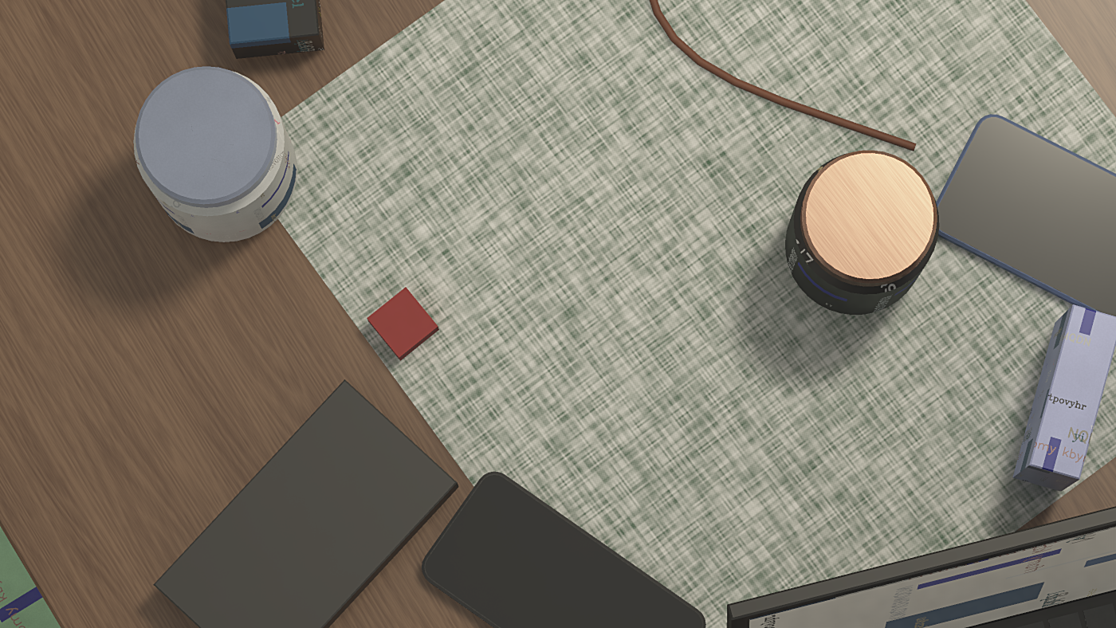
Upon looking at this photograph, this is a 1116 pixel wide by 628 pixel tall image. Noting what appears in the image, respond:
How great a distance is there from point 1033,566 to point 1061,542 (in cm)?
4.4

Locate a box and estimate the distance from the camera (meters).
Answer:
(1067,398), 1.786 meters

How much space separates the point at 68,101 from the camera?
74.17 inches

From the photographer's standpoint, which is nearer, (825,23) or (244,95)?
(244,95)

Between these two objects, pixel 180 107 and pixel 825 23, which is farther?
pixel 825 23

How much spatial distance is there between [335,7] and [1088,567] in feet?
1.66

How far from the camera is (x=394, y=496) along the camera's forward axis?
182.6 cm

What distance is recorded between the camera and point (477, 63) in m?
1.89

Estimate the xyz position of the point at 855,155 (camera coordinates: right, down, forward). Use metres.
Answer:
(0.152, -0.081, 1.773)

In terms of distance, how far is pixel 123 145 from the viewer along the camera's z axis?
188.0 centimetres

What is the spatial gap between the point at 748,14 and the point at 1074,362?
267 mm

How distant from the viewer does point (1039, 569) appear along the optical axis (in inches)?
67.56

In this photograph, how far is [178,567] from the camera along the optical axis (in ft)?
5.97

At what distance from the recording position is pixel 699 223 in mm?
1872

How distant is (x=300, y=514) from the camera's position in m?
1.82

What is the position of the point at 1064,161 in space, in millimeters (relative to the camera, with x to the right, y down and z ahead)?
(272, -82, 1867)

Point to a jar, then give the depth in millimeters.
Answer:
(862, 232), 1767 millimeters

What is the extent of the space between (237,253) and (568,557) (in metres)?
0.24
